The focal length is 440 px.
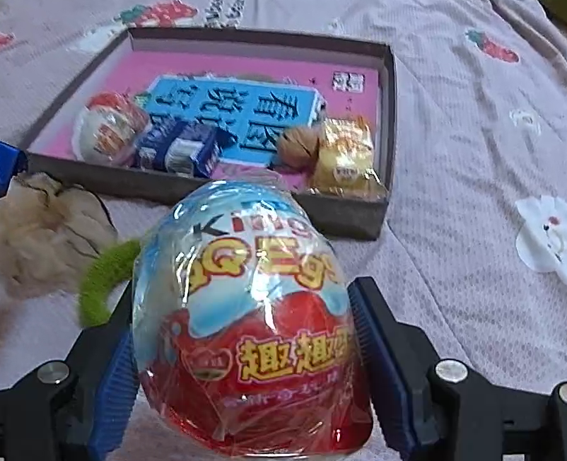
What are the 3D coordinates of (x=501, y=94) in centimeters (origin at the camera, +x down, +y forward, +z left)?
(-13.4, 39.5, -23.0)

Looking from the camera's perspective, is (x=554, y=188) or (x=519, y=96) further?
(x=519, y=96)

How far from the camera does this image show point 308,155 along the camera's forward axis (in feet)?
1.039

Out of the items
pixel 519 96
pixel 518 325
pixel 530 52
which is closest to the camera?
pixel 518 325

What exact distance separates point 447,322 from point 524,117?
251 millimetres

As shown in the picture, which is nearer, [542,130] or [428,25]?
[542,130]

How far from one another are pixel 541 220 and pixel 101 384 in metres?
0.316

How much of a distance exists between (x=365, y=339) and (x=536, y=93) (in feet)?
1.439

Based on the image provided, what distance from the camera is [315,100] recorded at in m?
0.390

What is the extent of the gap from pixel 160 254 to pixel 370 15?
524 mm

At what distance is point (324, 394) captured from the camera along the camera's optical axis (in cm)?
8.3

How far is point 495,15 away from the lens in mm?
534

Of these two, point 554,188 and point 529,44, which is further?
point 529,44

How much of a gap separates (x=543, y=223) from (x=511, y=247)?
0.042 meters

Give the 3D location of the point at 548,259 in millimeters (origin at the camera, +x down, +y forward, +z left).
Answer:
(26, 266, -187)

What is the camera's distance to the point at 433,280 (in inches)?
10.35

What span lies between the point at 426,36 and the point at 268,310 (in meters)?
0.503

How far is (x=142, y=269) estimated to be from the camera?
0.098m

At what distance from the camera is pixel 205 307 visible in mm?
81

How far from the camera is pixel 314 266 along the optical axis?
8.9 cm

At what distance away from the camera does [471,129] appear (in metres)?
0.365

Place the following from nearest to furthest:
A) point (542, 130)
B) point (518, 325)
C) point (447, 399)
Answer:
point (447, 399)
point (518, 325)
point (542, 130)

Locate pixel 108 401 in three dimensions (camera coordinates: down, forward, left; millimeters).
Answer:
(35, 76, 33)
